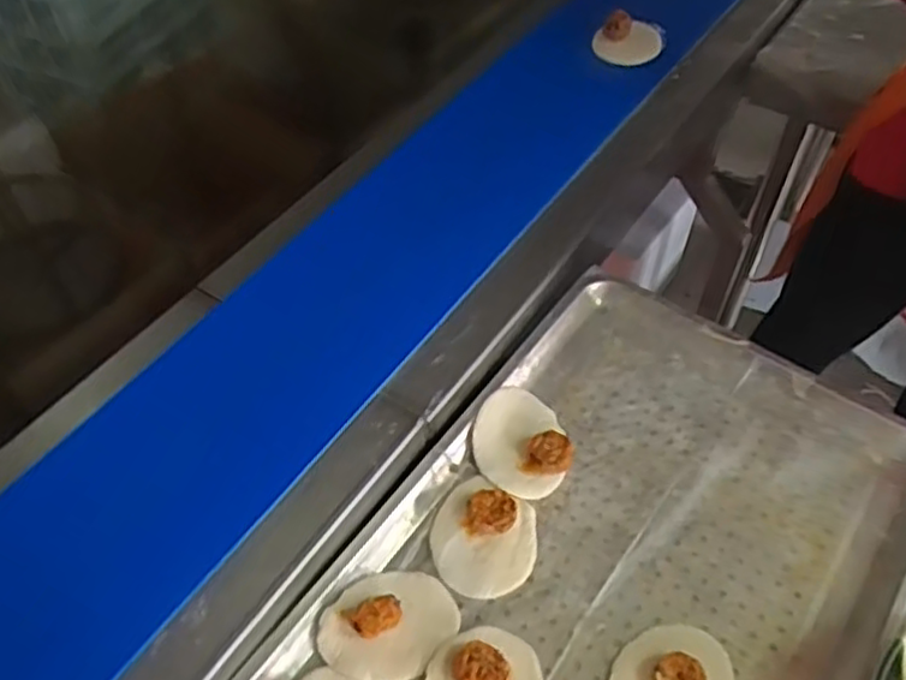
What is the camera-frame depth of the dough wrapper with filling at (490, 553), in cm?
66.3
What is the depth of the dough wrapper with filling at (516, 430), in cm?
72.0
